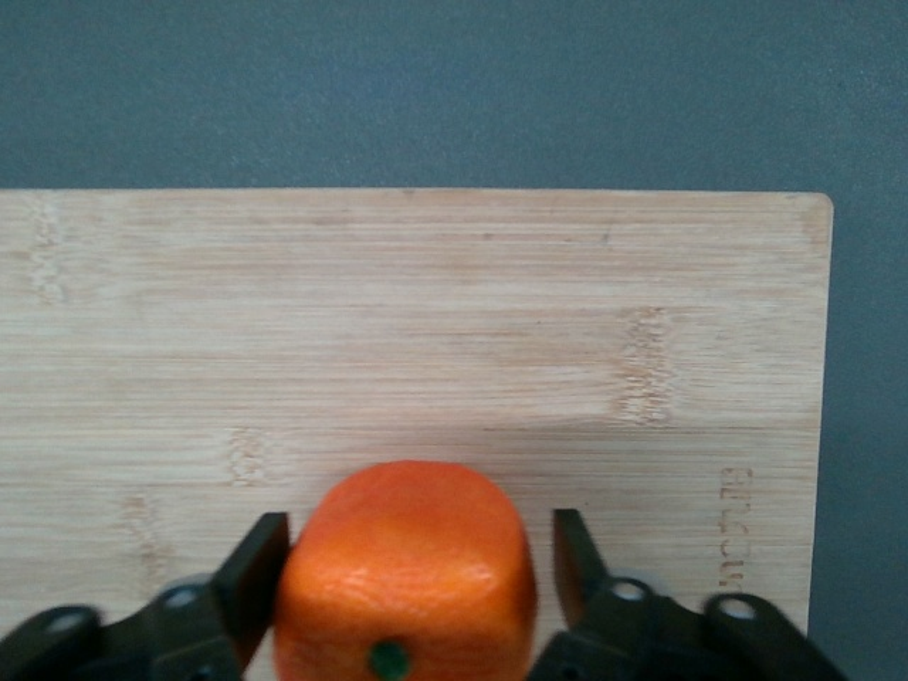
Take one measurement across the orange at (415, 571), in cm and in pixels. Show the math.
Actual size ~ 5.8 cm
Edges: (283, 571), (534, 571)
Size in the image = 534 - 283 = 251 px
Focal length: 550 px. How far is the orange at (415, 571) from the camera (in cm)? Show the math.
Distance = focal length * actual size / size in the image = 550 * 5.8 / 251 = 12.7 cm
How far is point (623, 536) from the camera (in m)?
0.174
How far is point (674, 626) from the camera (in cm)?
10.5
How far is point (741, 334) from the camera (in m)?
0.168
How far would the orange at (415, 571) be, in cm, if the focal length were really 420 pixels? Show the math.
Distance = focal length * actual size / size in the image = 420 * 5.8 / 251 = 9.7 cm
